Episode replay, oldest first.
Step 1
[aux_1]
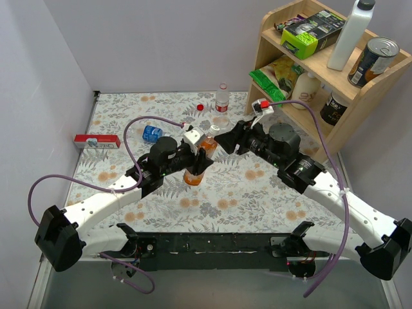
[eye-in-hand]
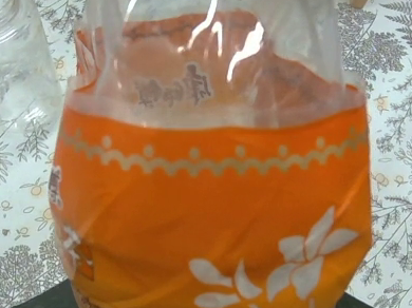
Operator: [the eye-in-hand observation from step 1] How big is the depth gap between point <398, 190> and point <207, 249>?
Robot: 13.0 inches
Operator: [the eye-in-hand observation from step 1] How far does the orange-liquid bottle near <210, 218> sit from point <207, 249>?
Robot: 0.2 inches
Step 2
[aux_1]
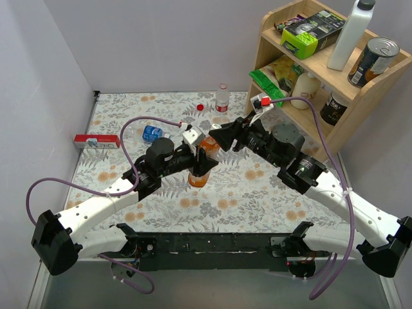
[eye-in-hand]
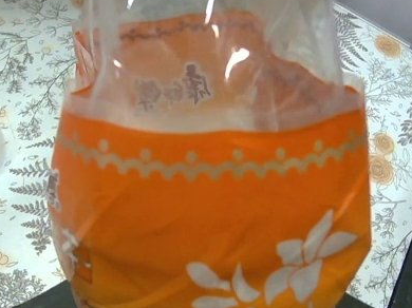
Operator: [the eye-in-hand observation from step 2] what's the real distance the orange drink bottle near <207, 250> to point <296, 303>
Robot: 0.8 inches
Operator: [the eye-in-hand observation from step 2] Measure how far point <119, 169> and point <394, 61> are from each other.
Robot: 23.8 inches
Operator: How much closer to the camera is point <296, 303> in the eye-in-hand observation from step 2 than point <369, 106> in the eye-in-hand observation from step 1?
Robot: 14.4 inches
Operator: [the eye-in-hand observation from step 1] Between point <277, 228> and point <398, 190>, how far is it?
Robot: 14.7 inches
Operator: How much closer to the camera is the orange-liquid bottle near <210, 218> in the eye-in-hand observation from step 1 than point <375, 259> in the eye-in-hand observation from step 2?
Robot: 13.9 inches
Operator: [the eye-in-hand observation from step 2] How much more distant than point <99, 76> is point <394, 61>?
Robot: 20.3 inches
